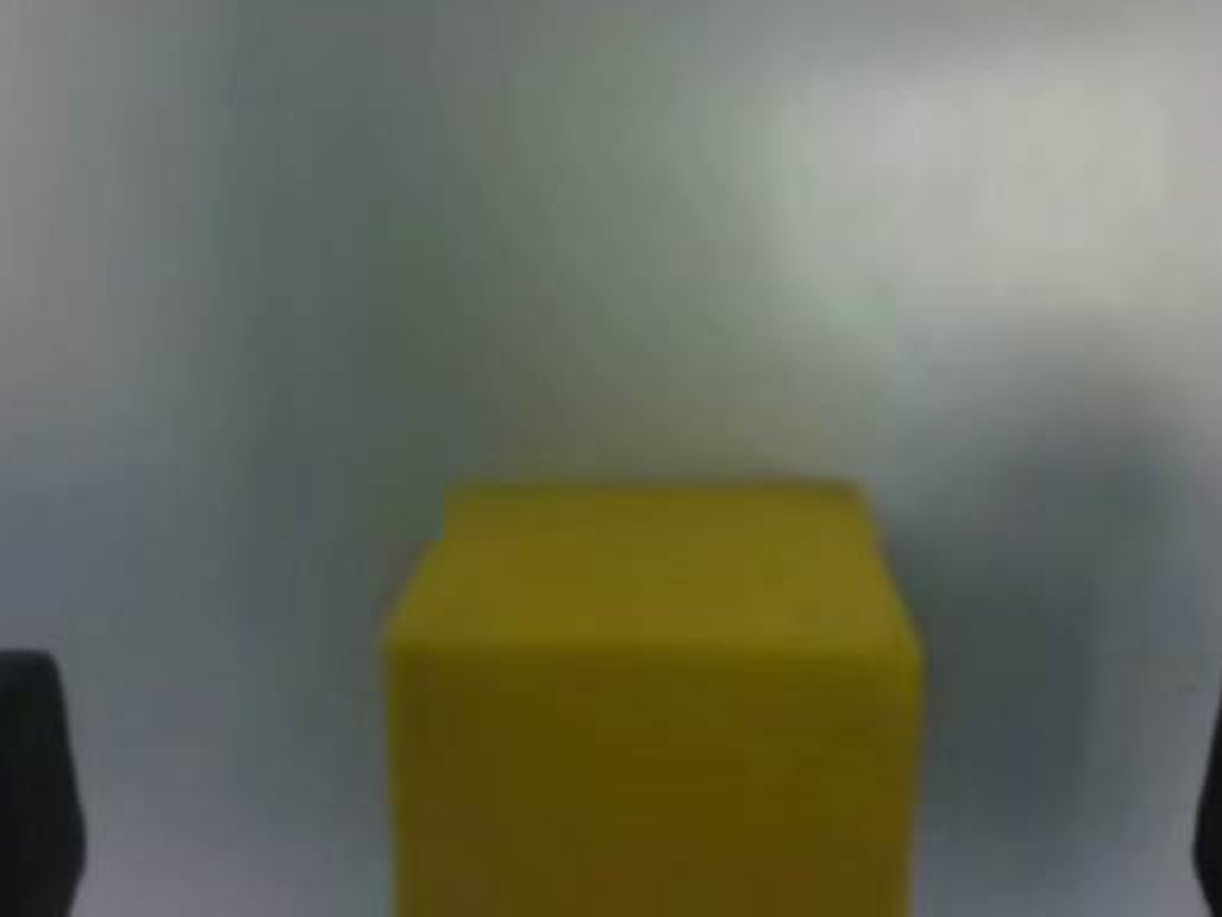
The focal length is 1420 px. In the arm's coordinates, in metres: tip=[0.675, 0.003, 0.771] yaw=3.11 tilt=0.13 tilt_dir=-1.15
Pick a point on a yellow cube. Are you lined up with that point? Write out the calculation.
Yellow cube: pixel (654, 692)
Spot straight below the gripper: (646, 709)
Gap right in the picture ≈ 0.001 m
Gap up in the picture ≈ 0.005 m
Picture right, in the arm's axes = (cos(yaw), sin(yaw)) = (cos(3.11), sin(3.11)) = (-1.000, 0.032)
Picture up, in the arm's axes = (-sin(yaw), cos(yaw)) = (-0.032, -1.000)
Move = gap right × picture right + gap up × picture up = 0.001 × (-1.000, 0.032) + 0.005 × (-0.032, -1.000) = (-0.001, -0.005) m
Target = tip + move = (0.675, 0.003) + (-0.001, -0.005) = (0.674, -0.002) m
Distance to move = √((-0.001)² + (-0.005)²) = 0.005 m
Lined up (within 0.02 m)? 0.005 < 0.02, so yes
